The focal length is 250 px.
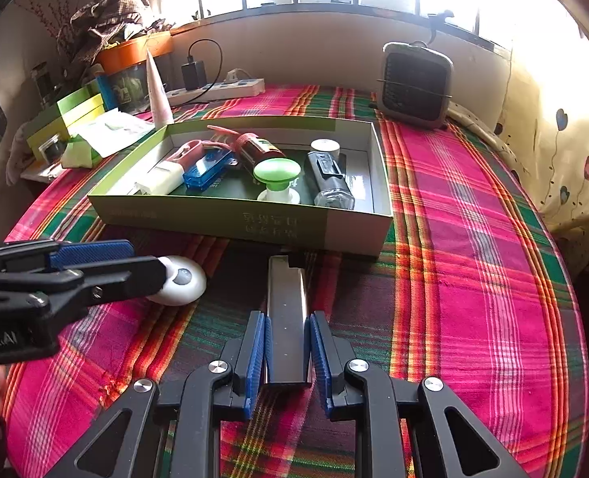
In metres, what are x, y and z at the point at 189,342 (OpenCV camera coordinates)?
(-0.057, 0.056, 0.118)

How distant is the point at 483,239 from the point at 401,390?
6.65 inches

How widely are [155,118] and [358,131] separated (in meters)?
0.307

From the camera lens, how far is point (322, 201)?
168mm

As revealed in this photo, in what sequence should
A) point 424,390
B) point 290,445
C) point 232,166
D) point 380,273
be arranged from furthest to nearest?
point 232,166 → point 380,273 → point 290,445 → point 424,390

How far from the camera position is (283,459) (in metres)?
0.078

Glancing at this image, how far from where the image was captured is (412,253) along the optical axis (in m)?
0.157

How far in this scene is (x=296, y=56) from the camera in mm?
483

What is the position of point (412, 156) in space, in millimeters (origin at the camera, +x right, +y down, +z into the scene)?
(136, -97, 254)

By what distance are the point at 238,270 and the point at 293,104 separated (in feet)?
1.118

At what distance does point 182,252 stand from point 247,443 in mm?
128

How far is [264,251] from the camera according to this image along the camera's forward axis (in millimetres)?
161

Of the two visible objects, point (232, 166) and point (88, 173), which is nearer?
point (232, 166)

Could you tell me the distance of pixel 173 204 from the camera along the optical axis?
15.1 centimetres

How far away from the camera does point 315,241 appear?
156 millimetres

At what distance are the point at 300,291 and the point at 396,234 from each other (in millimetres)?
87

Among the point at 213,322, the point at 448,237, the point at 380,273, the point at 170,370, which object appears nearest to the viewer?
the point at 170,370

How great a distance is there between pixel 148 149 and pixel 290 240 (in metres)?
0.205

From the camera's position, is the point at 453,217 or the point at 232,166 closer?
the point at 453,217

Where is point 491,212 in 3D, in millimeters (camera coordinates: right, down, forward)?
(199, -31, 192)

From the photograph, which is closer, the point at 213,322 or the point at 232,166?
the point at 213,322

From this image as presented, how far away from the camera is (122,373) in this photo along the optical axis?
0.330 feet

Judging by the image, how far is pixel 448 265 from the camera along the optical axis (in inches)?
5.90
